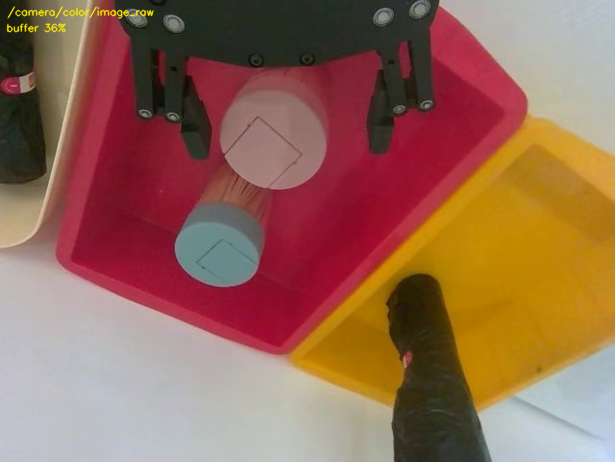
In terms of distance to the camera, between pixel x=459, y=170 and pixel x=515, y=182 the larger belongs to pixel x=515, y=182.
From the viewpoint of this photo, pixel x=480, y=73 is 161 millimetres away.
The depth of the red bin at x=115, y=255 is 269 millimetres.
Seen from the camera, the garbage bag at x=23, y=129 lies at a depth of 239 millimetres.
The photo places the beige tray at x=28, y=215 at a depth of 248 millimetres.
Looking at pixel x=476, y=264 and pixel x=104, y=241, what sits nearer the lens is pixel x=104, y=241.
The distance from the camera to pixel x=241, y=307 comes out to 299 millimetres.
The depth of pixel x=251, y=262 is 219 millimetres.
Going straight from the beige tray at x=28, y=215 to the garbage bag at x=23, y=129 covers 56 millimetres.
